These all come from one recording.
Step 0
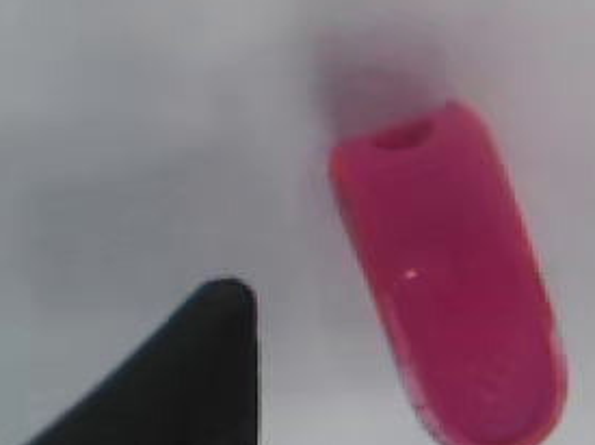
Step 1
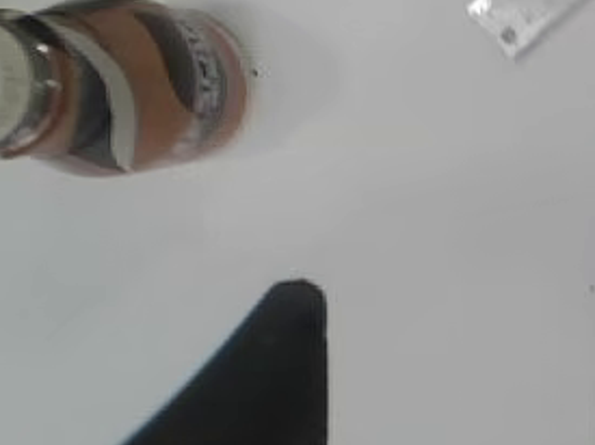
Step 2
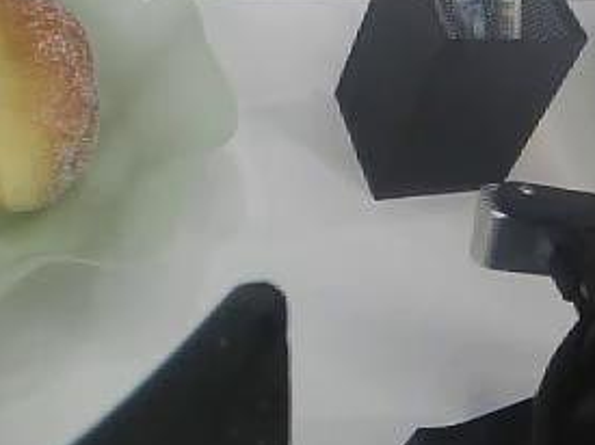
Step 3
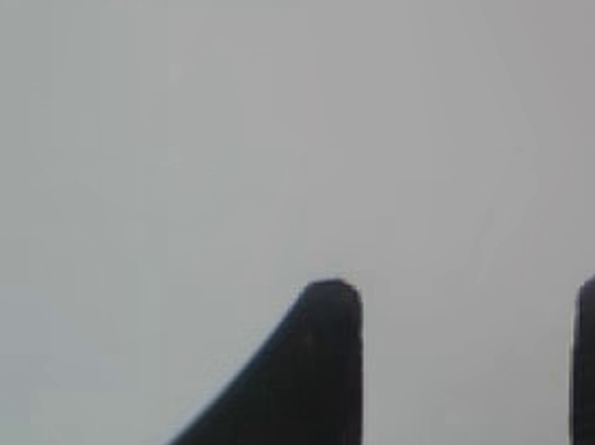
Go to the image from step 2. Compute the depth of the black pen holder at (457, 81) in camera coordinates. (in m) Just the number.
0.445

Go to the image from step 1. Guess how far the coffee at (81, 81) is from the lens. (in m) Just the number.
0.283

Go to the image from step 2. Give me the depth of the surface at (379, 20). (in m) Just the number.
0.483

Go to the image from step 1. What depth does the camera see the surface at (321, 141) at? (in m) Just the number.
0.401

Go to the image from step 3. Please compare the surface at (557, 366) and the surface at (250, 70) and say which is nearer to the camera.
surface at (557, 366)

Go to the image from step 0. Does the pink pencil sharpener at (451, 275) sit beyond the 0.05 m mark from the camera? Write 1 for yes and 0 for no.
1

